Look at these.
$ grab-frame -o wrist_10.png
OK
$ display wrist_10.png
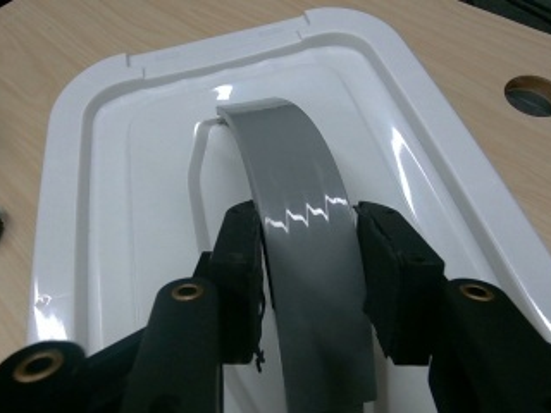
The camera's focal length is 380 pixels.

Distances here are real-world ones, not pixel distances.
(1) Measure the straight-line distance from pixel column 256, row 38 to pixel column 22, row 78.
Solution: 24.5 cm
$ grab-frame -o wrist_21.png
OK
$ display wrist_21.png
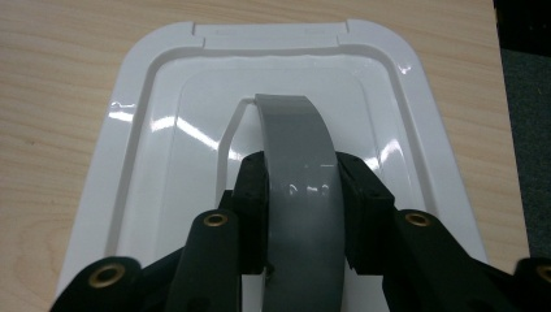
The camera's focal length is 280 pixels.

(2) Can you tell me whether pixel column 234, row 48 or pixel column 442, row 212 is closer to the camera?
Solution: pixel column 442, row 212
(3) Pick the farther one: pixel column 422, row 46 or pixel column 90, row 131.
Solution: pixel column 422, row 46
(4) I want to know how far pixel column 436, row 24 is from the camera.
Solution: 19.0 cm
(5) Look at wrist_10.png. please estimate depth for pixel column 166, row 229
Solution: 28.7 cm
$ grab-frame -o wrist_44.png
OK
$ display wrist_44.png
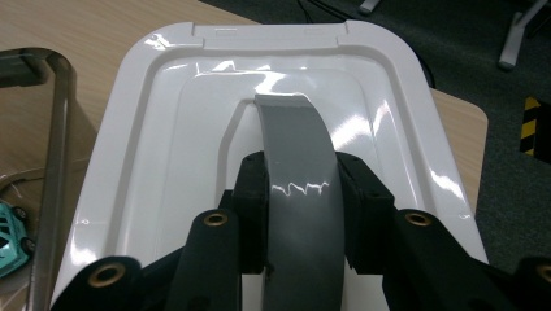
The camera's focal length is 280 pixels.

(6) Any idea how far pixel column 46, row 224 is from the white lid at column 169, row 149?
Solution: 8.9 cm
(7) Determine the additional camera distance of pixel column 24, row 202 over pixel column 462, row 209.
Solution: 18.0 cm
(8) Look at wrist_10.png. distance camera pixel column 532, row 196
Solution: 27.5 cm
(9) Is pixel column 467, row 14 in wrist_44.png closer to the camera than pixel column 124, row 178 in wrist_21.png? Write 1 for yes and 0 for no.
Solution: 0
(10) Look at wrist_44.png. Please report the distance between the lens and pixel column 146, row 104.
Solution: 14.1 cm
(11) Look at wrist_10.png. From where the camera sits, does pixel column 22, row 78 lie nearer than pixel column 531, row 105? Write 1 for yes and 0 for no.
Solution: 0
